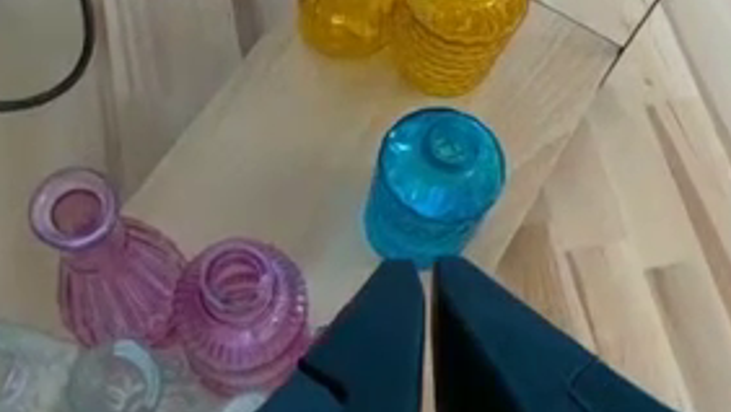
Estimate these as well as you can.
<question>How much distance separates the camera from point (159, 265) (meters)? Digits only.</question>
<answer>0.395</answer>
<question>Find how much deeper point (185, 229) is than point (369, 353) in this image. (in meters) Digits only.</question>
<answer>0.405</answer>
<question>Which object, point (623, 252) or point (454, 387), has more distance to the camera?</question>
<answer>point (623, 252)</answer>
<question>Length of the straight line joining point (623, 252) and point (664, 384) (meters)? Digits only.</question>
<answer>0.084</answer>
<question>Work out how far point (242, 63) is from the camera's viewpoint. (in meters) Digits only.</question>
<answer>0.522</answer>
